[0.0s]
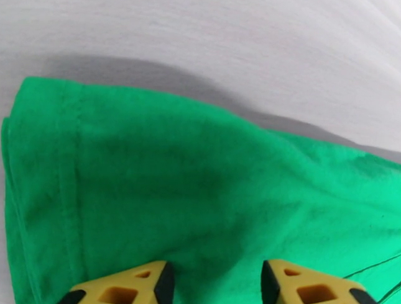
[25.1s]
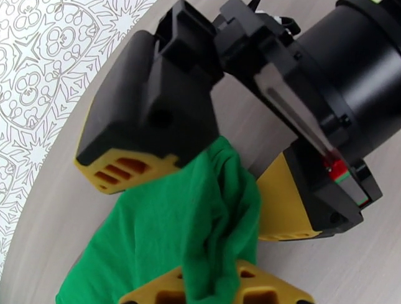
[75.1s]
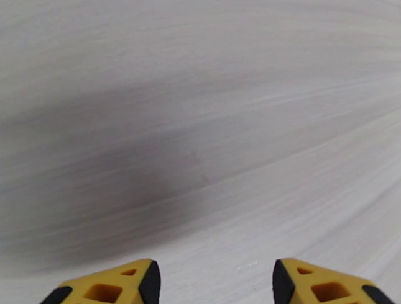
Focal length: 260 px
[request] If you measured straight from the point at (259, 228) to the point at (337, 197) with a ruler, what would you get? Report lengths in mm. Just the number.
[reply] 72
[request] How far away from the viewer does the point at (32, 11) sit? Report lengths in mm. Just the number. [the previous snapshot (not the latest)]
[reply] 245
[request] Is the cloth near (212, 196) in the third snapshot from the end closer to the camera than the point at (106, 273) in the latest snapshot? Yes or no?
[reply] no
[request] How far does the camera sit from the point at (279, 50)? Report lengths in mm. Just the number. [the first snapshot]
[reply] 116
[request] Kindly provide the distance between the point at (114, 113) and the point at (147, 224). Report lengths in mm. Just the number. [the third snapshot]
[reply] 59
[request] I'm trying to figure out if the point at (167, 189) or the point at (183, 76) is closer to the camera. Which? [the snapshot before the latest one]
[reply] point at (183, 76)
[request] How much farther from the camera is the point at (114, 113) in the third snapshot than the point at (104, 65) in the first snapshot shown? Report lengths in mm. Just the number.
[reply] 41
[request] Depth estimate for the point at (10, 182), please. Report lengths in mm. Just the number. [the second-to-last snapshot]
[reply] 328
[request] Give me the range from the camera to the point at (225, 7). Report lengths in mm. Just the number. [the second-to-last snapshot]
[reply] 88
